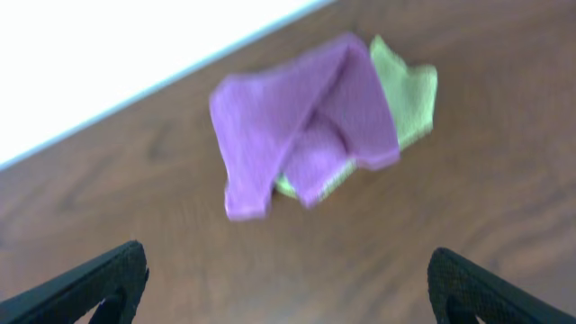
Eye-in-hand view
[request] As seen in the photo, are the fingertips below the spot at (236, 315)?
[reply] no
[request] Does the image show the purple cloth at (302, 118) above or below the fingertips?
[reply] above
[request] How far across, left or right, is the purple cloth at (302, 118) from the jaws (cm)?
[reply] 1.4 centimetres to the right
